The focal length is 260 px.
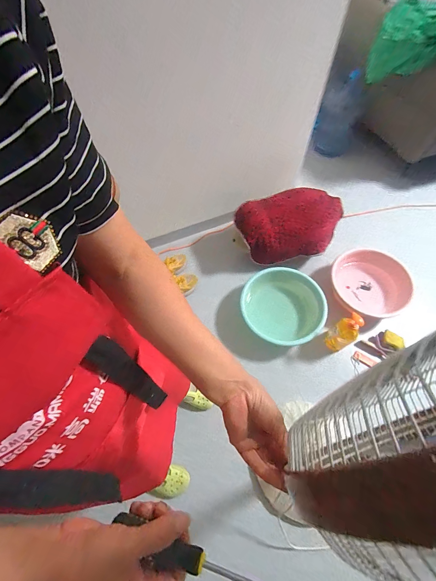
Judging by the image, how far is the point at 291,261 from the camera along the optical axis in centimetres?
128.5

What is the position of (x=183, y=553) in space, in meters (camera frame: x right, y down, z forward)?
(-0.031, 0.238, 0.231)

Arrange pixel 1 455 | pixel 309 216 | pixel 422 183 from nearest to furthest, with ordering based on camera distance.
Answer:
pixel 1 455, pixel 309 216, pixel 422 183

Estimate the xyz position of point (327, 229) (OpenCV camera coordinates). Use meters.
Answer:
(0.543, -0.300, 1.266)

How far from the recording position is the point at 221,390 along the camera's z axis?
29.9cm

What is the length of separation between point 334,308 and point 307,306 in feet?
0.67

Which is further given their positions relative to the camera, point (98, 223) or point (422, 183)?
point (422, 183)

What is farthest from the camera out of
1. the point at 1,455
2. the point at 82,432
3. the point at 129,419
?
the point at 129,419

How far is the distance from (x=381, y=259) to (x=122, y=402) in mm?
1327

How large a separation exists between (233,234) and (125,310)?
1.18 m

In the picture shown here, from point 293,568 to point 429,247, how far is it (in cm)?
168.8

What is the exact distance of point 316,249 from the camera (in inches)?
50.18

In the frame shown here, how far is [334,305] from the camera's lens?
137.9cm

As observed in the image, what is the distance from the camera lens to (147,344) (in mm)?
412

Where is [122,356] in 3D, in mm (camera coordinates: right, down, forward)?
(-112, 78, 301)

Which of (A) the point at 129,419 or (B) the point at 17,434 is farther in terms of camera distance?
(A) the point at 129,419

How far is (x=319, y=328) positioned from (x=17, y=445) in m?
1.13

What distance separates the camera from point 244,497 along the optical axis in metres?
0.99

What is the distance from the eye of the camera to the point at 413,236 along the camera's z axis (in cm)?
152.5

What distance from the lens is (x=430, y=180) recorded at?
5.506 feet

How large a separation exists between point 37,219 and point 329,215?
132.0 cm

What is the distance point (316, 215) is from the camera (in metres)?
1.26

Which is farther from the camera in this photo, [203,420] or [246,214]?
[246,214]
